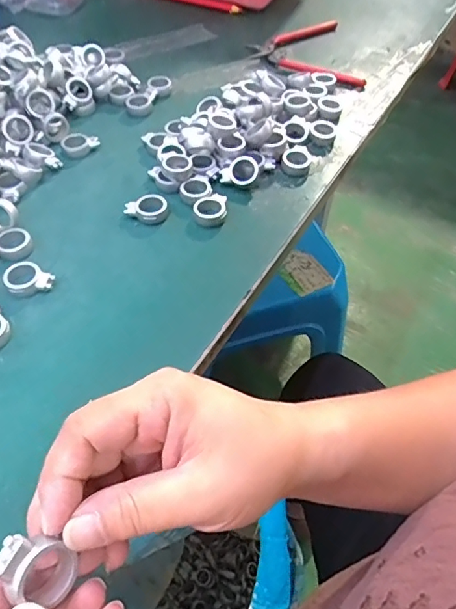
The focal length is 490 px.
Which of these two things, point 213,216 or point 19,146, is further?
point 19,146

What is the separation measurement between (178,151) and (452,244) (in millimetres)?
1176

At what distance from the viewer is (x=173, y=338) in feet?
1.048

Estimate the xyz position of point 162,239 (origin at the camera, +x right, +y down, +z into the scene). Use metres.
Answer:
(-0.052, -0.051, 0.380)

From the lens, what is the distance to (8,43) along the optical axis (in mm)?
459

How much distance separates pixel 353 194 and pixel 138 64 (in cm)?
101.1

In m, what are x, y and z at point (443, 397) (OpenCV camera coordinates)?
(0.124, 0.053, 0.279)

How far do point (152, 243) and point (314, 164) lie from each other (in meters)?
0.166

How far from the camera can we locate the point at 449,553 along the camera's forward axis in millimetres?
204

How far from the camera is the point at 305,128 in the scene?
1.485 ft

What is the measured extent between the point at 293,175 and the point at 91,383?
0.822ft

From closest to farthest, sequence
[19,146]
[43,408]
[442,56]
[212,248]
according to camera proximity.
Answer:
[43,408] → [212,248] → [19,146] → [442,56]

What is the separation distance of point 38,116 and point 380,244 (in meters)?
1.111

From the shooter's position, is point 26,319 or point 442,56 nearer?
point 26,319

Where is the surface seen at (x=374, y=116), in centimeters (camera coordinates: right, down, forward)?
(14.7, -18.8, 48.7)

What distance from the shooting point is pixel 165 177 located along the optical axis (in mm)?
408

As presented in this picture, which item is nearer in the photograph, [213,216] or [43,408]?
[43,408]

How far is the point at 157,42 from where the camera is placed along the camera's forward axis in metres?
0.584

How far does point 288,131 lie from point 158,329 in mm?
239

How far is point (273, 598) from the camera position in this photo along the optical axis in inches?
12.76

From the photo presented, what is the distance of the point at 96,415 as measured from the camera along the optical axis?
0.189m

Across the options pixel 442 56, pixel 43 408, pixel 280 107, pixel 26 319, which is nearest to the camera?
pixel 43 408

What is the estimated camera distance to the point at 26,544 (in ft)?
0.574
